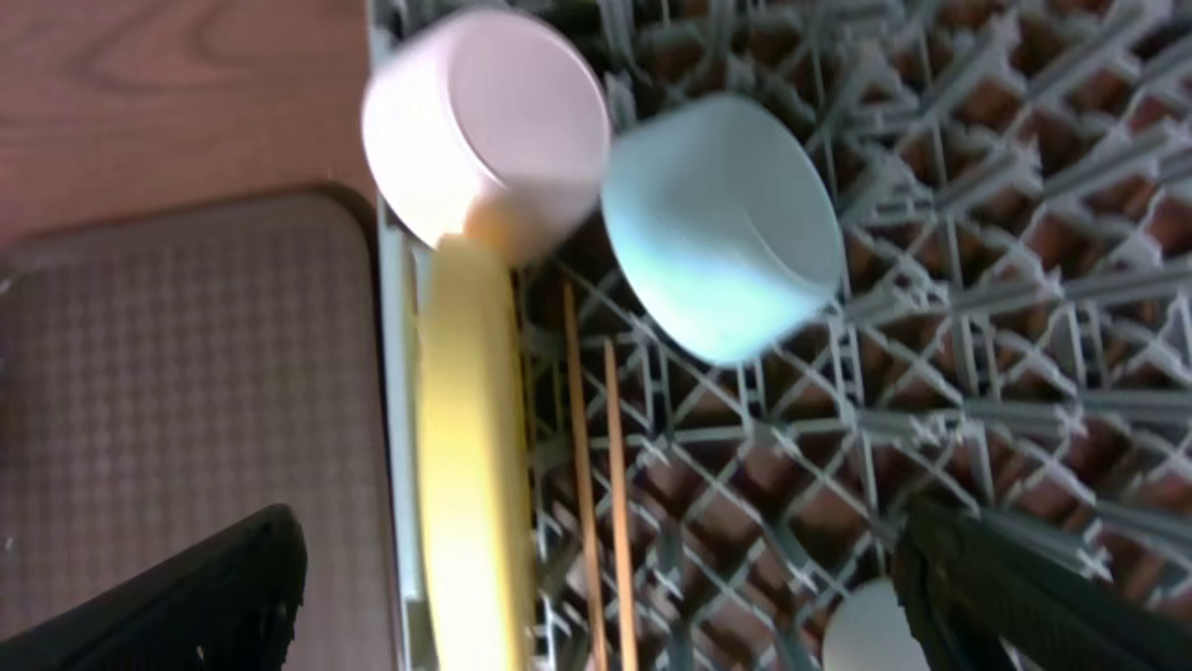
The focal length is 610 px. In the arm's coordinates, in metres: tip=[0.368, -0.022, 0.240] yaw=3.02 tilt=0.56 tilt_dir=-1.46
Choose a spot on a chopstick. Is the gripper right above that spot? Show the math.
Chopstick: at (568, 295)
Where the gripper would land: (656, 448)
Error right in the image ≈ -0.046 m
Error up in the image ≈ 0.083 m
Image right, in the arm's axes = (cos(yaw), sin(yaw)) = (cos(3.02), sin(3.02)) = (-0.993, 0.121)
Image up, in the arm's axes = (-sin(yaw), cos(yaw)) = (-0.121, -0.993)
Move = error right × image right + error up × image up = -0.046 × (-0.993, 0.121) + 0.083 × (-0.121, -0.993) = (0.036, -0.088) m
Goal = tip + move = (0.368, -0.022) + (0.036, -0.088) = (0.404, -0.110) m
Length of the move = √(0.036² + (-0.088)²) = 0.095 m
Lined up (within 0.02 m)? 0.095 ≥ 0.02, so no
